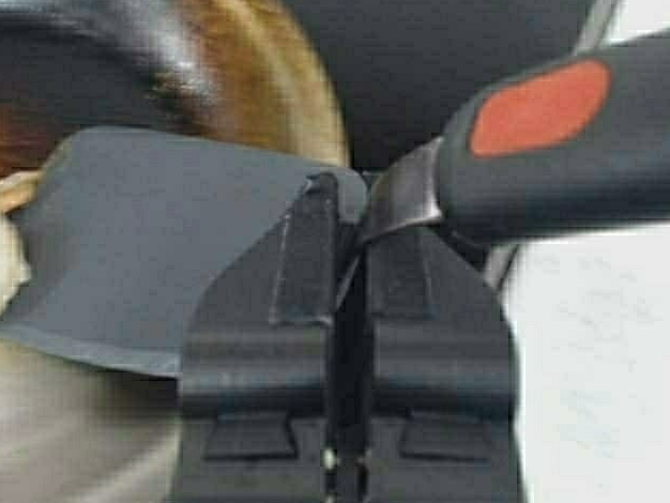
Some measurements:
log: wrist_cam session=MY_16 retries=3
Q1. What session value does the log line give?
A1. MY_16

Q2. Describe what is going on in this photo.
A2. A black gripper seen from the wrist camera is holding a tool that looks like a spatula, with a wide grey blade and a dark handle with a red patch. Behind it are a blurry brown and black rounded object and a pale, blurred surface. A white area fills the right side.

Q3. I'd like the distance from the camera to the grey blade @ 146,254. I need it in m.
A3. About 0.180 metres

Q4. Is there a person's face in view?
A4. No

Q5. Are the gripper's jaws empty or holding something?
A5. Holding something

